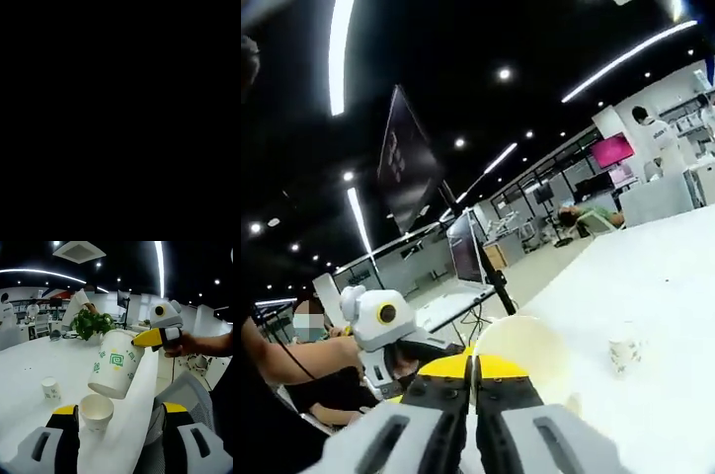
> What's the camera depth reading for the small cup at (622, 354), in centimeters? Round it.
22 cm
> What's the camera's distance to the spot at pixel (587, 409), in centimeters? Round it.
20 cm
> Looking at this photo, would you say the spot at pixel (516, 196) is nearer to the camera than the spot at pixel (455, 131)? (yes/no)
No
> Estimate depth: the spot at pixel (384, 126). I need it in centimeters. Round it.
216 cm
> The spot at pixel (520, 228) — depth, in centimeters? Round it.
544 cm
